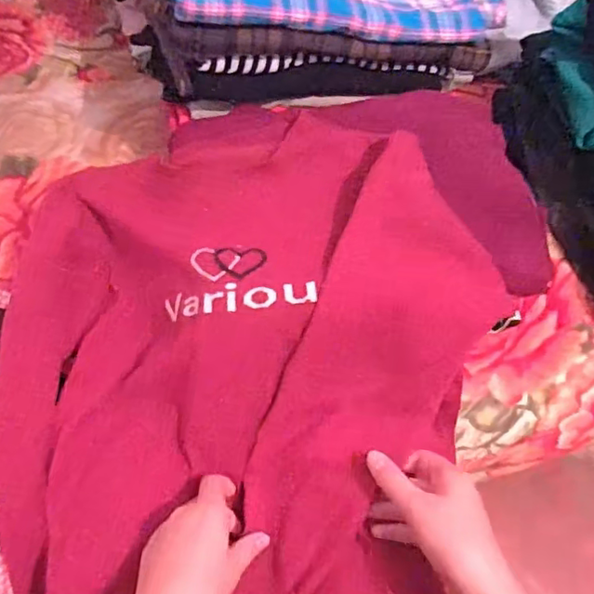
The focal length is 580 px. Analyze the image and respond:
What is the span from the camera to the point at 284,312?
0.480 metres

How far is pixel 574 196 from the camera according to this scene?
65.3 centimetres

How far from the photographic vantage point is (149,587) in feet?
1.318

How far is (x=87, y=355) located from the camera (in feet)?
1.788

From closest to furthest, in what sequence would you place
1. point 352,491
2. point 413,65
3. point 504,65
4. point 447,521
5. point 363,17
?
point 447,521, point 352,491, point 363,17, point 413,65, point 504,65

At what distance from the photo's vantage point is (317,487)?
1.645 ft

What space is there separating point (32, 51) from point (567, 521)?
1329 millimetres

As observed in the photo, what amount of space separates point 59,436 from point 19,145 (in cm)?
42.9

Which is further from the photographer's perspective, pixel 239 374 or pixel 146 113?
pixel 146 113

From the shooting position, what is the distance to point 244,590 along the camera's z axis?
487mm

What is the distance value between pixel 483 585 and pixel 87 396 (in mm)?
360

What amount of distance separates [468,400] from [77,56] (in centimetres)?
73.5

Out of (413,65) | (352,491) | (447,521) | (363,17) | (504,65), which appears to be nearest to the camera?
(447,521)

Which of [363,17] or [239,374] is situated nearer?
[239,374]

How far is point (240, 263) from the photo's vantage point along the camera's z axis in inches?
19.45

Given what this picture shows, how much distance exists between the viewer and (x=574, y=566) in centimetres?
124.6

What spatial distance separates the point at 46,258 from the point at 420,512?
403 millimetres

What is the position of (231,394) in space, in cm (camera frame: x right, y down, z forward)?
(-5.8, 8.5, 50.7)

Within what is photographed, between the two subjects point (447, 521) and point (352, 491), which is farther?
point (352, 491)

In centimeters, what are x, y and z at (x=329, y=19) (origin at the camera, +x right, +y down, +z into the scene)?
(3.0, -26.5, 55.0)

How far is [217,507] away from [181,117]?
403 mm

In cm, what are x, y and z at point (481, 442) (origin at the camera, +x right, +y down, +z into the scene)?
(19.9, 15.8, 65.6)

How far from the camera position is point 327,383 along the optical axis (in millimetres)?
495
